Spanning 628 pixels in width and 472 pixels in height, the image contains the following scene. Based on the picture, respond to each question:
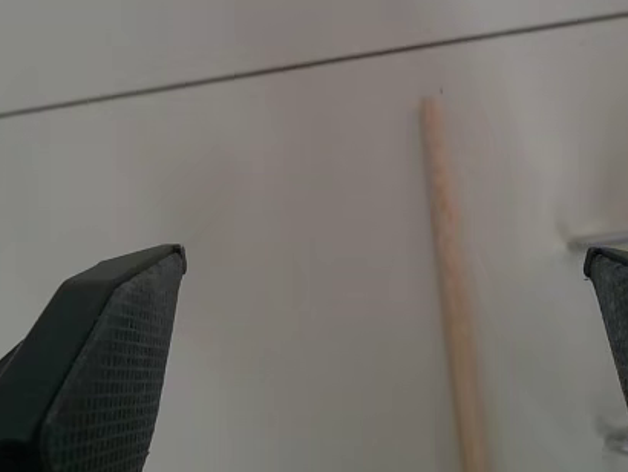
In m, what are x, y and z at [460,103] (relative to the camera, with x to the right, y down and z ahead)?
(0.046, -0.042, 0.187)

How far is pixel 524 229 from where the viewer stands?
18.0cm

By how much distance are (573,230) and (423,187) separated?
47mm

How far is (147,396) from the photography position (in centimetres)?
8.5

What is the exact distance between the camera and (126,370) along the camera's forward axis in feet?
0.253

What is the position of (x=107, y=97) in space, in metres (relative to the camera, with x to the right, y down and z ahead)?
(-0.062, -0.042, 0.183)

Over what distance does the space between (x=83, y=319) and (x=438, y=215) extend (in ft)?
0.420

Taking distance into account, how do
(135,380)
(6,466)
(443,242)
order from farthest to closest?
(443,242) → (135,380) → (6,466)

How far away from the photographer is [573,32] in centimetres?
19.2

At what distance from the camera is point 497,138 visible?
7.27 inches

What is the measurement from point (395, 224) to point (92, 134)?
0.093 metres

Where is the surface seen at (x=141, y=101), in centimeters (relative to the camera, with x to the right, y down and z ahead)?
(-5.1, -4.0, 18.1)

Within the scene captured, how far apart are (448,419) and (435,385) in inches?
0.40

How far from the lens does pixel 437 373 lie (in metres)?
0.173

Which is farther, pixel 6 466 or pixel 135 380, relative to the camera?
pixel 135 380

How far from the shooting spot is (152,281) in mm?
89

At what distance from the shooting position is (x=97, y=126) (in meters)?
0.179

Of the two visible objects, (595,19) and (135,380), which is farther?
(595,19)

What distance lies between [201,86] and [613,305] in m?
0.133

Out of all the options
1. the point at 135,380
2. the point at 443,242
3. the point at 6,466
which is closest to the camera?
the point at 6,466

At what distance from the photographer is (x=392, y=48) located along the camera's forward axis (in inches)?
7.47

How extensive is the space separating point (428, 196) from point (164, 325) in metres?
0.107
